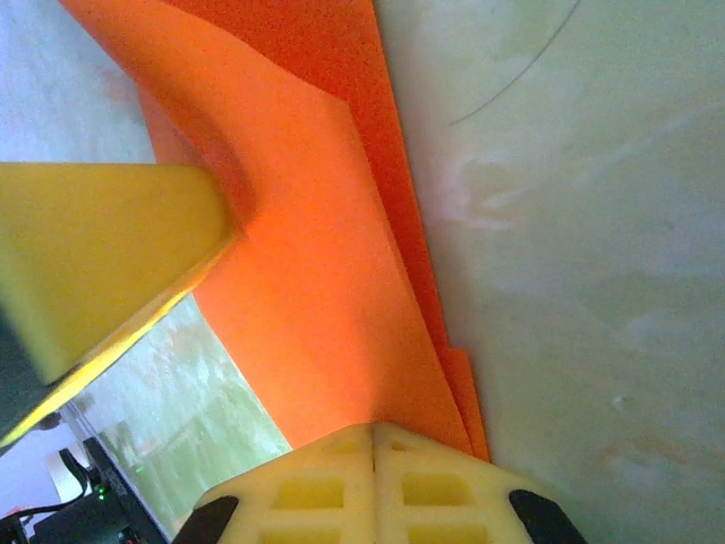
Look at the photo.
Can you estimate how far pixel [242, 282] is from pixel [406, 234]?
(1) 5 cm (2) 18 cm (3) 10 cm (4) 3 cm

(1) 5 cm

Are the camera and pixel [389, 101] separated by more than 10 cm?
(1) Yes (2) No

(2) No

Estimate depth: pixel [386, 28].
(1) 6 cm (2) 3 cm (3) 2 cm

(1) 6 cm

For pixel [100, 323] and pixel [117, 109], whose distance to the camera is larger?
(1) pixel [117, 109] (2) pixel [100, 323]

(1) pixel [117, 109]

